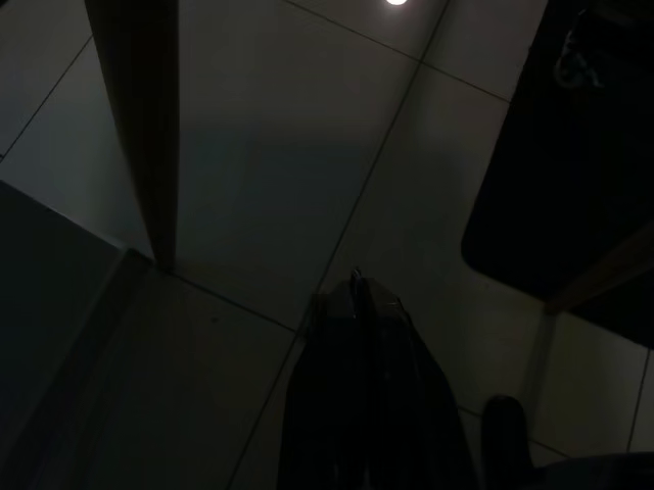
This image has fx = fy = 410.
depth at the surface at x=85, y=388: 611mm
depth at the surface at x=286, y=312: 665mm
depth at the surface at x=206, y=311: 656mm
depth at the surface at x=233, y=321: 656mm
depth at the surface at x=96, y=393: 611mm
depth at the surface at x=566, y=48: 783mm
